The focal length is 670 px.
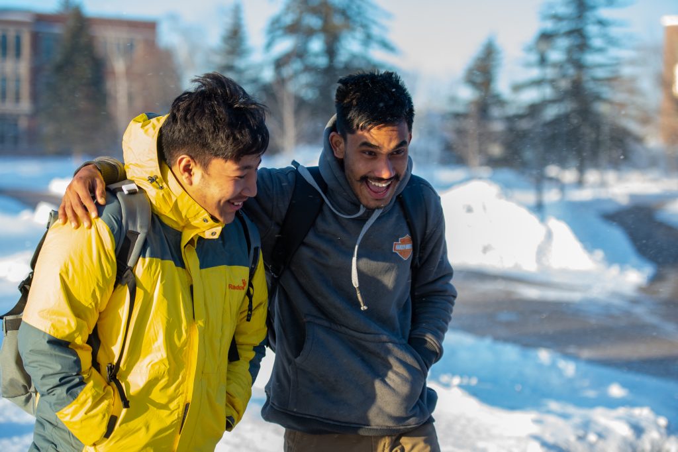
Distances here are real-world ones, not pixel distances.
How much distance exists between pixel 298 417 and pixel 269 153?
2843 centimetres

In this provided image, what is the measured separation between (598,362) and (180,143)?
645 cm

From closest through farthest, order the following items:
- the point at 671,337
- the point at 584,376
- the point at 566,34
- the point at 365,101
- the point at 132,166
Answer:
the point at 132,166
the point at 365,101
the point at 584,376
the point at 671,337
the point at 566,34

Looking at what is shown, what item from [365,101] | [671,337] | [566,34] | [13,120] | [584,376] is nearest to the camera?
[365,101]

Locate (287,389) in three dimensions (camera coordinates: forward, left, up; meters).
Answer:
(2.87, 0.22, -0.70)

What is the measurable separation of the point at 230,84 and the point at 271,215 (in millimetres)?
691

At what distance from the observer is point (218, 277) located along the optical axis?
7.52 ft

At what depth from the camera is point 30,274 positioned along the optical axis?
2125mm

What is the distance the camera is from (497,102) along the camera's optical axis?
29.0 metres

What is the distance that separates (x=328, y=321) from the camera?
111 inches

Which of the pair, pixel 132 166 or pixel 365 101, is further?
pixel 365 101

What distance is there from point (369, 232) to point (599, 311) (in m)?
8.48

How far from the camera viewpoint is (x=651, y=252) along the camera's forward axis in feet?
57.0

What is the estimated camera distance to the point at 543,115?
27984 mm

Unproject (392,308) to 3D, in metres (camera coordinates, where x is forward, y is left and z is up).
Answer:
(2.88, -0.23, -0.35)

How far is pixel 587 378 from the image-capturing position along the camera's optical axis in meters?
6.73

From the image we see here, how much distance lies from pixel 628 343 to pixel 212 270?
7378 mm

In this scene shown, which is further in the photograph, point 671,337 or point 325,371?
point 671,337

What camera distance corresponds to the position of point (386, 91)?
110 inches

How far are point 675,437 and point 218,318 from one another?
424cm

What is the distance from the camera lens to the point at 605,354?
775 cm

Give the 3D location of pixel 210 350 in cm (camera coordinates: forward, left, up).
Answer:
(224, 43, -42)

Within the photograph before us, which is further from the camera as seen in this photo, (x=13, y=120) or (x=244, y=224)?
(x=13, y=120)
